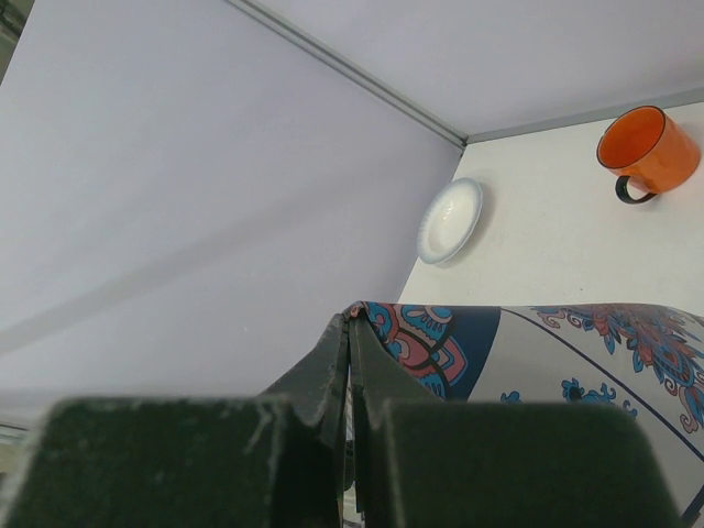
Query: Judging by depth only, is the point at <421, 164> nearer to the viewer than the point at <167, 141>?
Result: no
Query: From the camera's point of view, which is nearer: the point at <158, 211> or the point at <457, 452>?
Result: That's the point at <457, 452>.
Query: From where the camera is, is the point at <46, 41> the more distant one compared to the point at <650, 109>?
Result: yes
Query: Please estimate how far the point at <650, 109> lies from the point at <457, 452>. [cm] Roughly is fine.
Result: Around 66 centimeters, point to point.
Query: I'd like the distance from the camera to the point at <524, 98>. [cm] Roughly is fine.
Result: The depth is 81 centimeters.
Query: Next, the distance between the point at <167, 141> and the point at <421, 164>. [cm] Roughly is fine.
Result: Approximately 61 centimeters.
